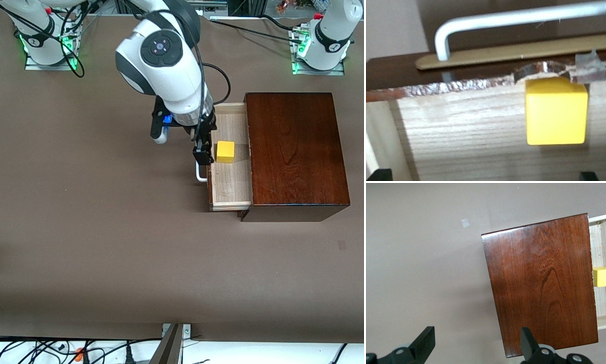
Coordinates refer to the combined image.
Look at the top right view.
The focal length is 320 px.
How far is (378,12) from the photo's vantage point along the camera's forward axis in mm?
402

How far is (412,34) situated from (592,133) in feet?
0.825

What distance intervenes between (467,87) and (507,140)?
11.8cm

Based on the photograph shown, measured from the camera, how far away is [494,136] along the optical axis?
0.331 metres

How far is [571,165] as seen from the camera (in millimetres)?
341

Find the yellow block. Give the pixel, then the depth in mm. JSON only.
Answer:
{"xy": [556, 111], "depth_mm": 256}

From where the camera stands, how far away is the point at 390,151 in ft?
1.040

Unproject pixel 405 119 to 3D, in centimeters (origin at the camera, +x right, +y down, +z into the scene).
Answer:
(-8.1, 2.9, 32.8)

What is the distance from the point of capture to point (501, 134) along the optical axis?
0.328 metres

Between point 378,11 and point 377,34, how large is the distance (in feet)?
0.102

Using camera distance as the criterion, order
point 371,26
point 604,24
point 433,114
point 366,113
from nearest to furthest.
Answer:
point 366,113 → point 433,114 → point 604,24 → point 371,26

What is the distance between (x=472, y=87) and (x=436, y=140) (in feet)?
0.409

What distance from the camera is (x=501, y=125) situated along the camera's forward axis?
12.73 inches

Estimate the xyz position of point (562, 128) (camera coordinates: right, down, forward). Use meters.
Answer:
(0.063, 0.031, 0.263)

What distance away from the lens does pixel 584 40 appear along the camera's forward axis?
254 mm

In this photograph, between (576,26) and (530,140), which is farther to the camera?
(576,26)

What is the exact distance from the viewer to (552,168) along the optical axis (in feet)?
1.132

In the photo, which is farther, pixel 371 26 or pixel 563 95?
pixel 371 26

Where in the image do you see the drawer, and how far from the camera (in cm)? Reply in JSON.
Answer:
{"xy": [483, 148], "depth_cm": 33.9}
